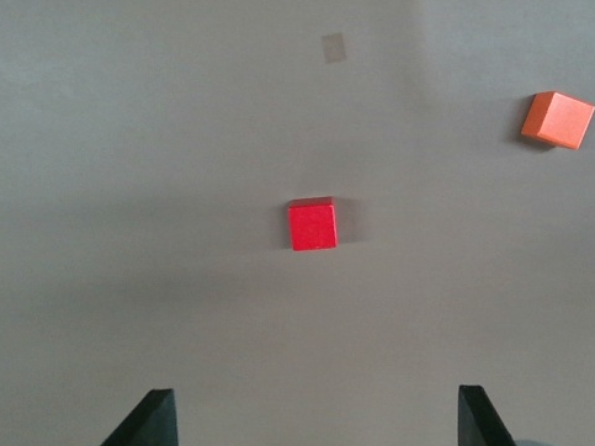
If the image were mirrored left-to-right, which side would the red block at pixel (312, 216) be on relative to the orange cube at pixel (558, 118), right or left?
right

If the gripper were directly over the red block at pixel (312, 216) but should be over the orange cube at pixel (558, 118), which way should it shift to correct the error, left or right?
right

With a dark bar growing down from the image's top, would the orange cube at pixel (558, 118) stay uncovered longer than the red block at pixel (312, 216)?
no

